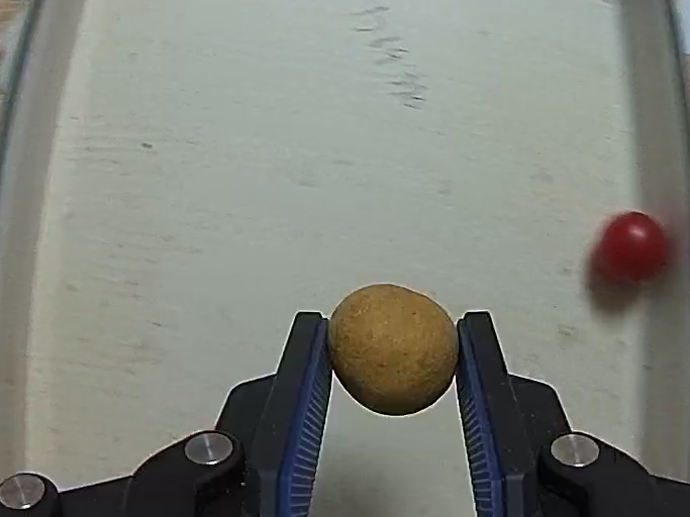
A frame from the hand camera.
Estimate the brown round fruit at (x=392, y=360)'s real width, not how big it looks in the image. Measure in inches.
0.9 in
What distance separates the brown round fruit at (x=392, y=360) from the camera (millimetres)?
104 mm
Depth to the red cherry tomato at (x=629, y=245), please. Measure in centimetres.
17.8 cm
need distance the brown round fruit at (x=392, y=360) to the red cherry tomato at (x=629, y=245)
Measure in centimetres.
10.3 cm
